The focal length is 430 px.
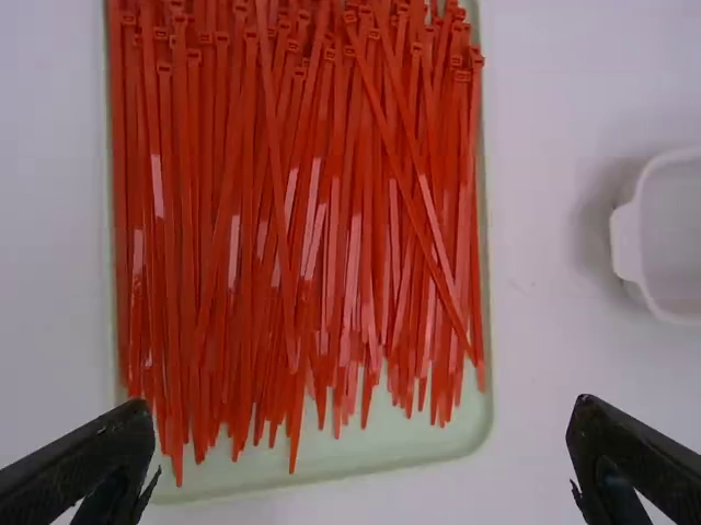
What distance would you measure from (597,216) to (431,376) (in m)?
0.204

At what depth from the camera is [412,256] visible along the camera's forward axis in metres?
0.318

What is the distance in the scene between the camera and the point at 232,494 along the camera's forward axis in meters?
0.285

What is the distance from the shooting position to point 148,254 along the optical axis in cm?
26.9

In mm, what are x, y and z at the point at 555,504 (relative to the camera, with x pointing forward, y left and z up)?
(357, -165, -201)

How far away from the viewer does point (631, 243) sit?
12.92 inches

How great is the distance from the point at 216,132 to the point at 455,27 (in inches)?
7.70

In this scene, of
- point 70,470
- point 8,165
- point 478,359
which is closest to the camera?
point 70,470

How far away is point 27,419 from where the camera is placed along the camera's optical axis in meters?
0.256

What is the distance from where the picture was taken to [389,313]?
1.035 ft

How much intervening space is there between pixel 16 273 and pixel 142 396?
10.5cm

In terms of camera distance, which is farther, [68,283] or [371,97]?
[371,97]

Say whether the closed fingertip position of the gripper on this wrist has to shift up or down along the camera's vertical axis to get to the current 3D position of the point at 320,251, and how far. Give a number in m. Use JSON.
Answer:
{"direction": "up", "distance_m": 0.045}

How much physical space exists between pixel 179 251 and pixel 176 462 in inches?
5.36

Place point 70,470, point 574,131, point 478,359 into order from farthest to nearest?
point 574,131, point 478,359, point 70,470

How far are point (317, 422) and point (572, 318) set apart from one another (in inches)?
9.02

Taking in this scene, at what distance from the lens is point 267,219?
11.27 inches

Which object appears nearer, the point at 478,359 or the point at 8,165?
the point at 8,165

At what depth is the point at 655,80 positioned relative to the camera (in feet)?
1.276

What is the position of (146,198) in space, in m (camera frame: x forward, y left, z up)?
(0.269, 0.135, 0.043)

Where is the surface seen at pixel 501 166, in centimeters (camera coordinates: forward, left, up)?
(34.6, -11.4, 8.1)

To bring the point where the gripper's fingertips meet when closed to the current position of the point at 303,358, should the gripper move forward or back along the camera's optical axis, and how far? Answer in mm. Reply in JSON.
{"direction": "forward", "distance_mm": 203}

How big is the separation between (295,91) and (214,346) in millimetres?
179

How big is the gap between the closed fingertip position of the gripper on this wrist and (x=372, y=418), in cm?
23.4

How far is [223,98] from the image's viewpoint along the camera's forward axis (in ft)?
0.906

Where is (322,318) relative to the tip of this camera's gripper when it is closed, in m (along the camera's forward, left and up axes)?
(0.205, 0.027, -0.002)
